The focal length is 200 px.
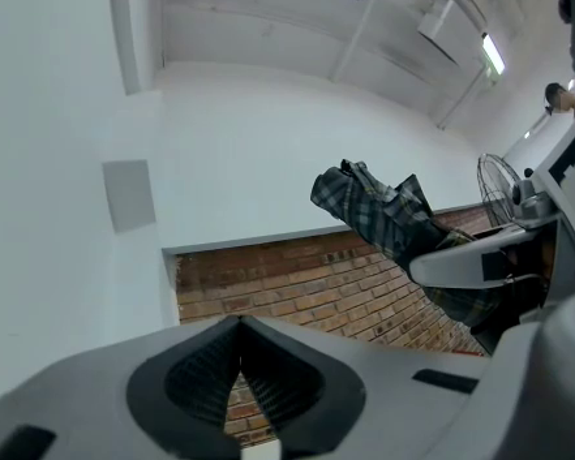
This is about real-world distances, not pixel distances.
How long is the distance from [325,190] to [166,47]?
2.000m

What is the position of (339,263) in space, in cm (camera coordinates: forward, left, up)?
(103.0, -27.1, -17.4)

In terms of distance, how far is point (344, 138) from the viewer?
1339 mm

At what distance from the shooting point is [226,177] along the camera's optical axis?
2.673 feet

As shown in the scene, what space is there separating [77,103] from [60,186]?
0.798 feet

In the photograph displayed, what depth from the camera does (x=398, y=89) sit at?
7.786 ft

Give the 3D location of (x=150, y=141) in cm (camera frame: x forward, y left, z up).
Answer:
(52.1, 45.2, 30.6)

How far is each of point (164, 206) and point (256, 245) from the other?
43.8 centimetres

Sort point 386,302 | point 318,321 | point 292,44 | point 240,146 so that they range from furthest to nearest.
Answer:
1. point 292,44
2. point 386,302
3. point 240,146
4. point 318,321

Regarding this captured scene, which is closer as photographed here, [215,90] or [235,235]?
[235,235]

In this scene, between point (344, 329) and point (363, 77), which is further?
point (363, 77)

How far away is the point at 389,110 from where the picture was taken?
2.160 m

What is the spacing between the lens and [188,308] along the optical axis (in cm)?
67.2

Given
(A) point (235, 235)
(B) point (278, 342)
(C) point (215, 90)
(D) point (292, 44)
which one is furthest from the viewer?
(D) point (292, 44)

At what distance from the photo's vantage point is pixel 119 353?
0.052 m

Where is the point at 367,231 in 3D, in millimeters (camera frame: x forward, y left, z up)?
(191, -77, -2)

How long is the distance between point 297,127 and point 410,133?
1.610 meters

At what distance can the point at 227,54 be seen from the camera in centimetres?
135.5

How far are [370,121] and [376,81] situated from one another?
1076mm

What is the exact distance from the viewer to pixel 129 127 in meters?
0.511

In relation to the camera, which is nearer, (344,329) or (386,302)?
(344,329)

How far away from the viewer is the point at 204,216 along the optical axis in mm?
700

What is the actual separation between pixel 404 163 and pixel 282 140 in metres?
1.111
